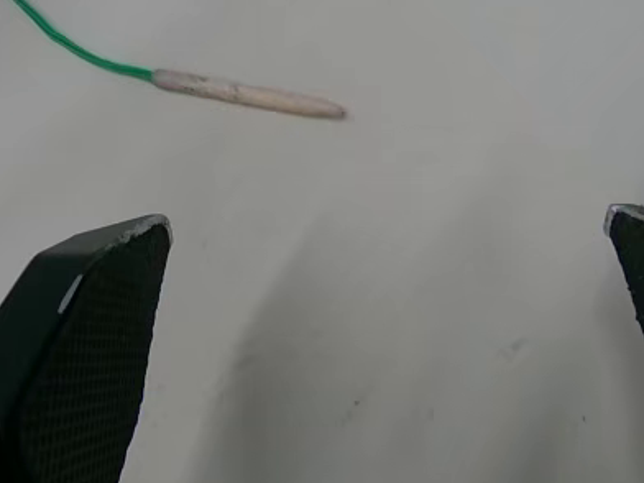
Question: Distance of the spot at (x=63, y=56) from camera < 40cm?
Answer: Yes.

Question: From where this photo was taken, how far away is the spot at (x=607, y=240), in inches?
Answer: 4.9in.

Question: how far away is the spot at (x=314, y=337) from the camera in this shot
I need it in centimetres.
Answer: 12.5cm.

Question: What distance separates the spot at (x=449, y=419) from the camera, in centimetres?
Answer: 11.6cm.

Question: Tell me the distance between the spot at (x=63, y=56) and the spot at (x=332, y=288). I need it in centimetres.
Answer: 10.0cm.

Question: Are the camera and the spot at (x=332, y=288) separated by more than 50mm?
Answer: Yes.

